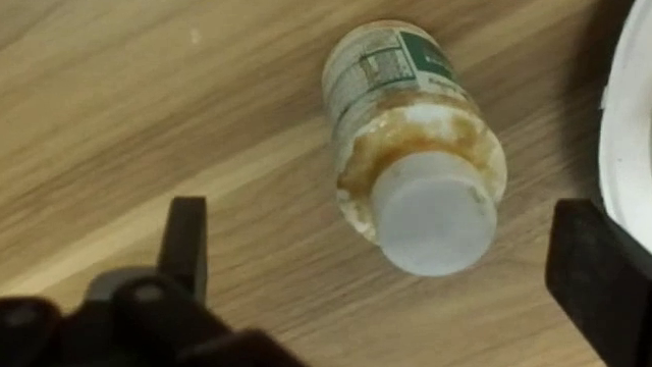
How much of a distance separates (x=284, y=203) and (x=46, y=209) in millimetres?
89

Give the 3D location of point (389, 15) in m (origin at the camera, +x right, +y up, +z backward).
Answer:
(0.021, 0.055, -0.245)

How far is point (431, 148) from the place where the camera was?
0.569ft

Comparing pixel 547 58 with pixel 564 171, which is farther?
pixel 564 171

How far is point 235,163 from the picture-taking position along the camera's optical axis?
26.7 cm

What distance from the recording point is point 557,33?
0.823ft

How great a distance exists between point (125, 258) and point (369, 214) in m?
0.14

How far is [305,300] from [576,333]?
108 millimetres

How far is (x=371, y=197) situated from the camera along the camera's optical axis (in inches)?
7.03

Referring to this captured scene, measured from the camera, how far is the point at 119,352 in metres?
0.11

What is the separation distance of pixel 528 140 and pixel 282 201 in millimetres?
89

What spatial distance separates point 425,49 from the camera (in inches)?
8.70

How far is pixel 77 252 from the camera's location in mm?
281

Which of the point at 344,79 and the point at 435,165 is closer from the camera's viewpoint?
the point at 435,165

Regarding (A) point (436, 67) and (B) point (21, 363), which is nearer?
(B) point (21, 363)

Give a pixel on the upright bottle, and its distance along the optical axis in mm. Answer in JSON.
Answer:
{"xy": [402, 104], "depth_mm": 181}

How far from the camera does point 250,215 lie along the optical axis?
0.28m

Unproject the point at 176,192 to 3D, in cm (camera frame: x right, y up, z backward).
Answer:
(-5.5, -0.3, -27.1)
